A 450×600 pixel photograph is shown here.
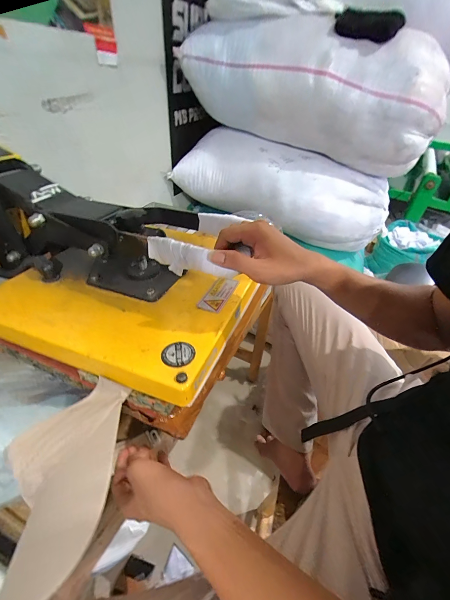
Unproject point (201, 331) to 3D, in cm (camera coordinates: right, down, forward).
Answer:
(-3.3, 4.3, 39.2)

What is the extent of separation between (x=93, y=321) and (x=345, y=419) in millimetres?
402

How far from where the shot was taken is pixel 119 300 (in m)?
0.45

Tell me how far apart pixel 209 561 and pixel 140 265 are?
40.7 centimetres

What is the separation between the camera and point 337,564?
0.983 feet

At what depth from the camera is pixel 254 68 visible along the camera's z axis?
0.95 meters

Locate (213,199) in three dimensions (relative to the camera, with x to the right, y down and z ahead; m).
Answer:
(-0.051, -0.438, 1.225)

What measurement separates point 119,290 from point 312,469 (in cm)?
54.0

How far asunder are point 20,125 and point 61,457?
2.945 ft

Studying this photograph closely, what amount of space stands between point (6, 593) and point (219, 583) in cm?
16.5

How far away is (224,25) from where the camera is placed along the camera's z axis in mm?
978

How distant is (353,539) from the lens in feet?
1.03

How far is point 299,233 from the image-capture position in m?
1.13

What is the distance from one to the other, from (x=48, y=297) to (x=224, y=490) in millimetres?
966

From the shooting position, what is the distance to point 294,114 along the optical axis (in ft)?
3.29

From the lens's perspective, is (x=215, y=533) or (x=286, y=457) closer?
(x=215, y=533)

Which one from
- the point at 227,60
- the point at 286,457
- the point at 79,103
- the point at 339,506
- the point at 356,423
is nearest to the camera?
the point at 339,506

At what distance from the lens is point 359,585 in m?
0.28

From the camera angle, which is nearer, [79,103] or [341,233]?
[79,103]

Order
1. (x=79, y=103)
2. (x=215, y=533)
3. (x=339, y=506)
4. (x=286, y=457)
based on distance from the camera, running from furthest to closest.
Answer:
(x=79, y=103)
(x=286, y=457)
(x=339, y=506)
(x=215, y=533)

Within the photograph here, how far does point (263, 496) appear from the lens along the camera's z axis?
1032 mm

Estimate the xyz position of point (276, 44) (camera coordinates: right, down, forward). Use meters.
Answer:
(0.189, -0.936, 1.027)
